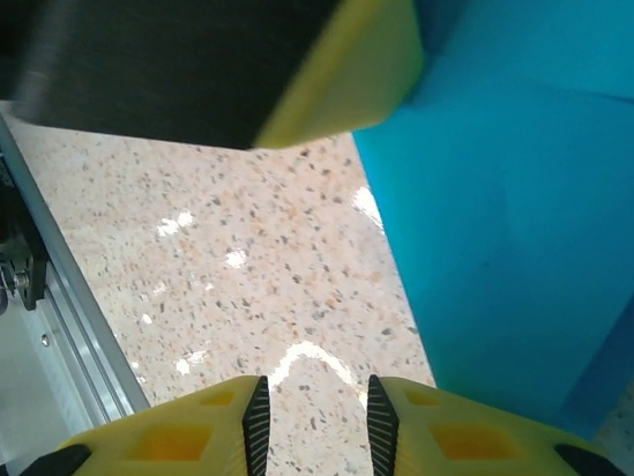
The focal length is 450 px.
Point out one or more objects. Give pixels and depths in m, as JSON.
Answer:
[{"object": "metal rail", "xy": [50, 297], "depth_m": 0.345}]

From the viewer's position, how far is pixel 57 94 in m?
0.062

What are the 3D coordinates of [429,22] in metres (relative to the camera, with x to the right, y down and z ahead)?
(0.024, -0.045, 0.094)

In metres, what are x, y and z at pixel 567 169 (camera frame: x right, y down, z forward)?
(0.045, -0.012, 0.081)

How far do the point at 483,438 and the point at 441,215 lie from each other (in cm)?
4.7

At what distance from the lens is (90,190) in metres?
0.248

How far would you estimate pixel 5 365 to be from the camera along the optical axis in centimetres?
52.4

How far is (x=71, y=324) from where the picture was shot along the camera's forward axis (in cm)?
31.6

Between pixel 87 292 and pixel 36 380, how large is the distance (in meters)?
0.204

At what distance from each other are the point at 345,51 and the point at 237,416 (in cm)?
5.9

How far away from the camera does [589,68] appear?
0.251 feet

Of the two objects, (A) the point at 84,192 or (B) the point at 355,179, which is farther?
(A) the point at 84,192

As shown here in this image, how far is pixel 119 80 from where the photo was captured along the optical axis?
62 mm

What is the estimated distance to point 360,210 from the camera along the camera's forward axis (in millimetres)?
117

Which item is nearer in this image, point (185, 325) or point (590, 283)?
point (590, 283)

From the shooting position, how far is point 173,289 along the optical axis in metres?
0.197

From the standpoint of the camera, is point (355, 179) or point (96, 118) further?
point (355, 179)

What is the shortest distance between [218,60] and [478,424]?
0.217 ft
